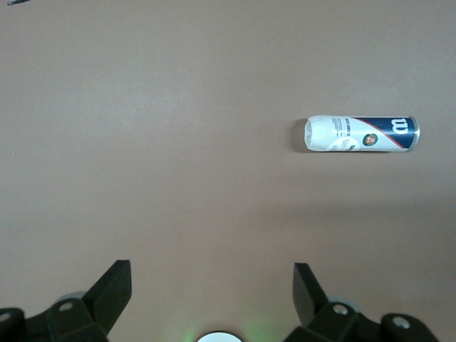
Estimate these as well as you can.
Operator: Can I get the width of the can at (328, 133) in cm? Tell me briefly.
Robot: Something like 7.0cm.
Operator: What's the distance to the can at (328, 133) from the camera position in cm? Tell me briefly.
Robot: Around 55.2cm.
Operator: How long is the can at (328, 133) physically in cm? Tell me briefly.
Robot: It measures roughly 22.7cm.
